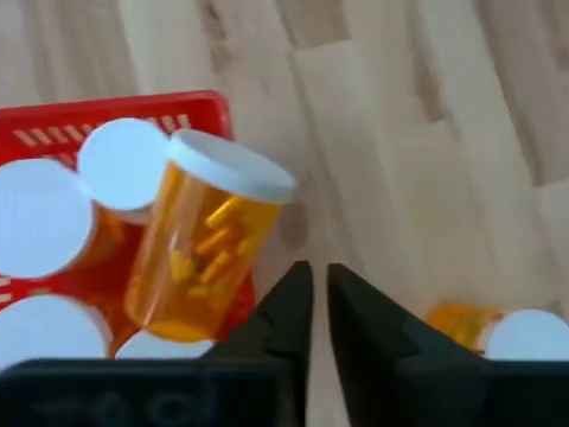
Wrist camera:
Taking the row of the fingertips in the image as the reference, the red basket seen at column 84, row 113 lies above it.
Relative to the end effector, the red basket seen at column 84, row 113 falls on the left.
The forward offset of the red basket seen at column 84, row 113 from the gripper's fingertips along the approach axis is 7.0 centimeters.
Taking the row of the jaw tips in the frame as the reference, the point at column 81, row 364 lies below it.
